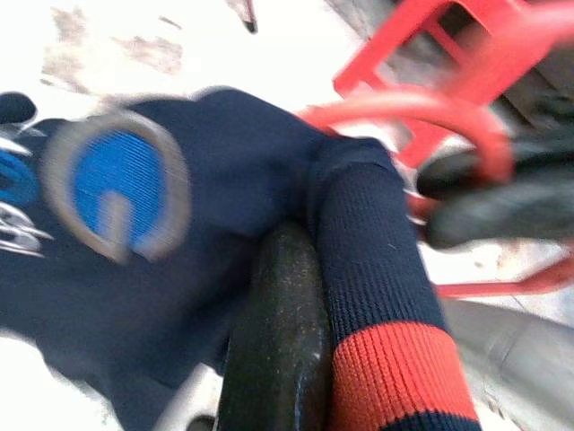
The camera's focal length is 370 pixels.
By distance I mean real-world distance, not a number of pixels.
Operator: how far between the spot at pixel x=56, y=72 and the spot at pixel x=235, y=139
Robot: ~35.5 inches
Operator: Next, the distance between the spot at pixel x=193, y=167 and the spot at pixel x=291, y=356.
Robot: ~1.7 inches
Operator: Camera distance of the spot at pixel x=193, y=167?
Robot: ~3.0 inches
